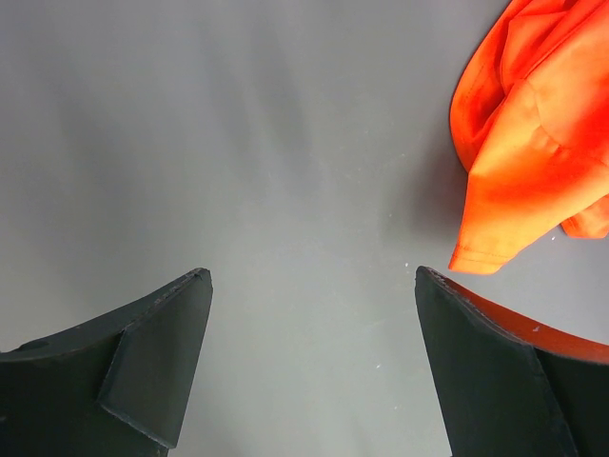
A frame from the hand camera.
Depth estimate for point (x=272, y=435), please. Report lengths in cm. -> 30.8
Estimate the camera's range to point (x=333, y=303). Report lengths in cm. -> 29.1
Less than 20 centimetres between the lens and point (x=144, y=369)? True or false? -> True
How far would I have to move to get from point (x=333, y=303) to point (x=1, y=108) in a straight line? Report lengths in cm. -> 24.3
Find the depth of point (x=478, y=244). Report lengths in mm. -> 245
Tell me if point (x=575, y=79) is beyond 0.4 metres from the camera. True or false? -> False
